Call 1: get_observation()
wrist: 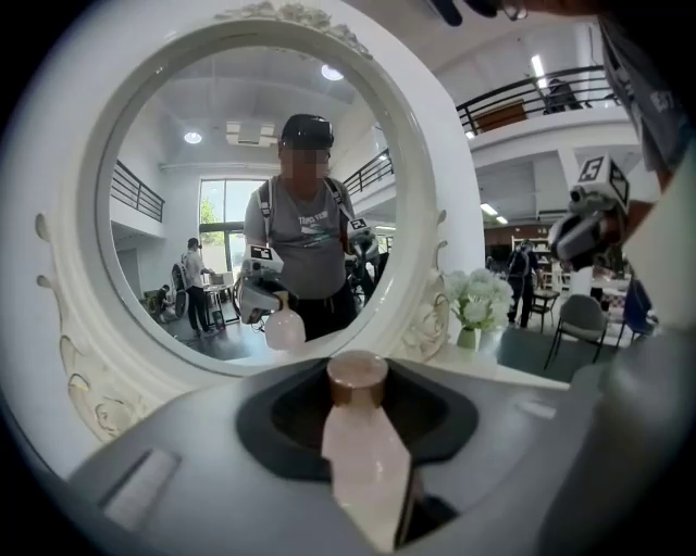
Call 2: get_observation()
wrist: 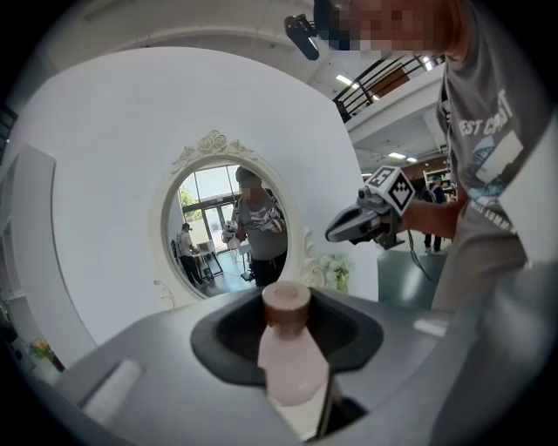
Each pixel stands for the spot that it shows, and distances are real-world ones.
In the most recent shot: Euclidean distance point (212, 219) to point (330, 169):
65.7 cm.
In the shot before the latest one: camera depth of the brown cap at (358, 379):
7.7 cm.
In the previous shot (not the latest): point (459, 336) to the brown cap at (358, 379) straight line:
42.7 cm.
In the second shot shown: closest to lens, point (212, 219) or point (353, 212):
Point (353, 212).
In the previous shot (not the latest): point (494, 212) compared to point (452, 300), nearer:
Point (452, 300).
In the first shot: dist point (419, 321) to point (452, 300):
11.2 cm.
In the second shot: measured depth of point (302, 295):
8.2 cm.
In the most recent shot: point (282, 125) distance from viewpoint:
56.8 cm.
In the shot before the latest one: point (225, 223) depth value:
382.9 cm.
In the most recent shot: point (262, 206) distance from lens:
52.2 cm.
